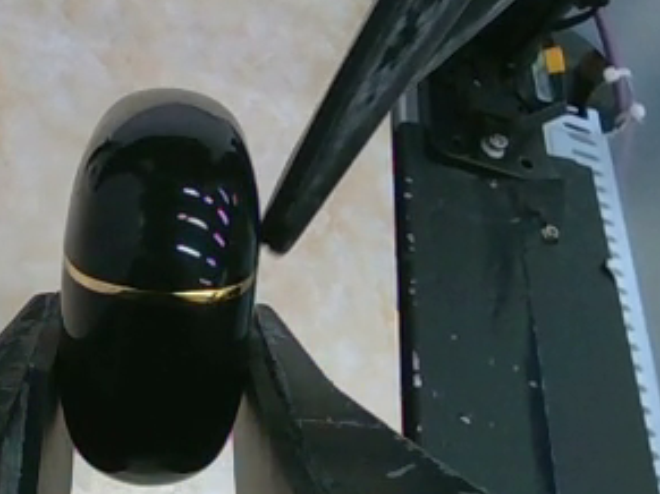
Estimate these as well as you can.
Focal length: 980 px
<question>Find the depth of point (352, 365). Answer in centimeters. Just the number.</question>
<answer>42.9</answer>
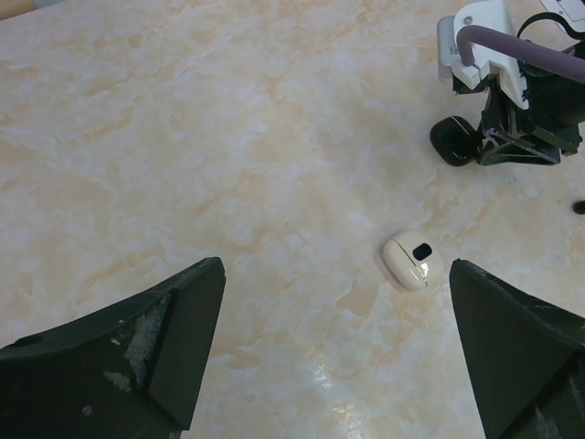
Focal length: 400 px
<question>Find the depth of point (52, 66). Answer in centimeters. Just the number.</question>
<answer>44.6</answer>
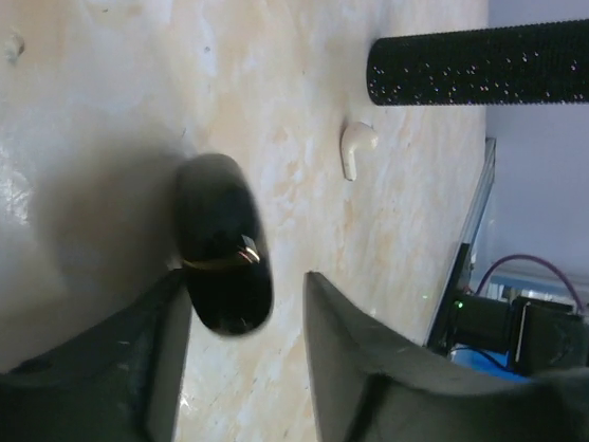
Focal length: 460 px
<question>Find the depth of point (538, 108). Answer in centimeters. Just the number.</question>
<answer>69.0</answer>
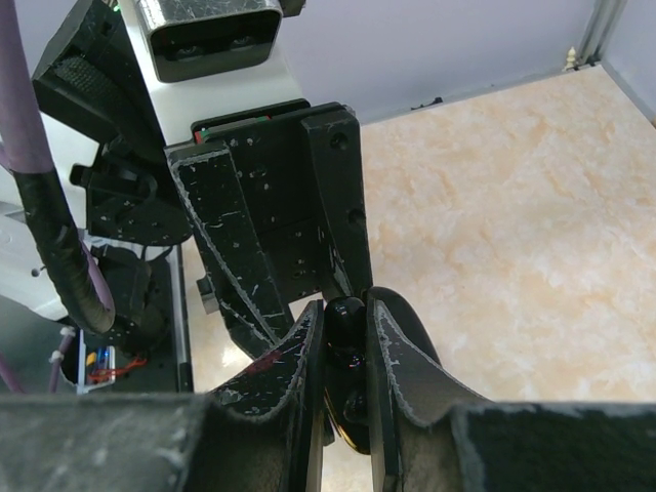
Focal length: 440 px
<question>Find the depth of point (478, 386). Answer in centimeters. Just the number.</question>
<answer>47.3</answer>
